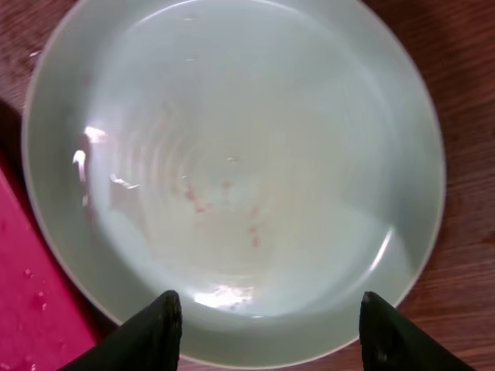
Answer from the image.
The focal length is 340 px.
In my own camera frame, to point at the plate near <235, 164> I have to go up.
